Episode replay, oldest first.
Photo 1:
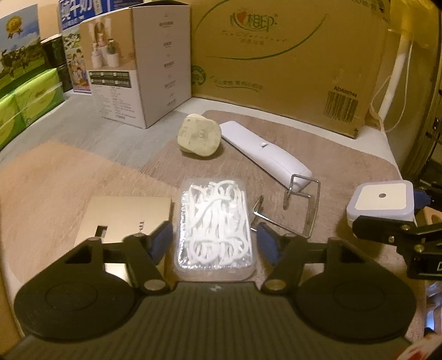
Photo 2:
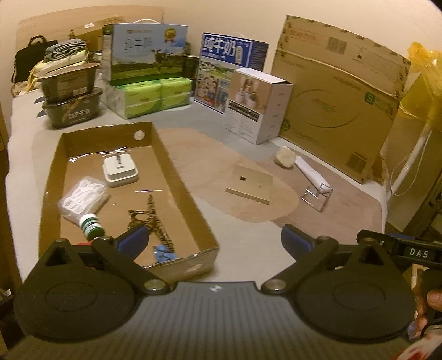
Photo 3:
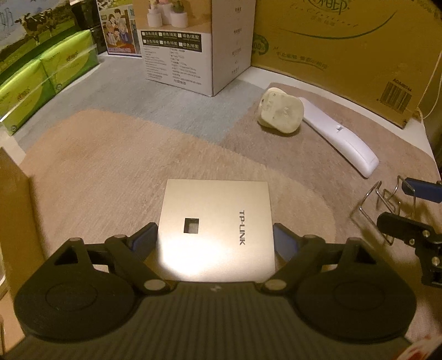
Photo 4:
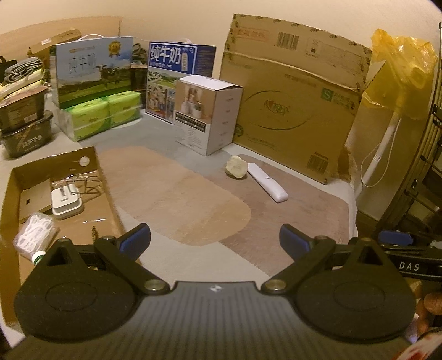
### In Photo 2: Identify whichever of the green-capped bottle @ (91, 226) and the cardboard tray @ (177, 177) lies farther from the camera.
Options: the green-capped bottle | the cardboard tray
the cardboard tray

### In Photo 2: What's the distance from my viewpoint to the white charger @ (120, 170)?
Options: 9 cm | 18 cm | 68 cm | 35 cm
35 cm

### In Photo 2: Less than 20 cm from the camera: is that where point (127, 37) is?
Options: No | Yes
No

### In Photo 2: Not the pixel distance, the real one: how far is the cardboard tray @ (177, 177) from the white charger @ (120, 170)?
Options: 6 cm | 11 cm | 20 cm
11 cm

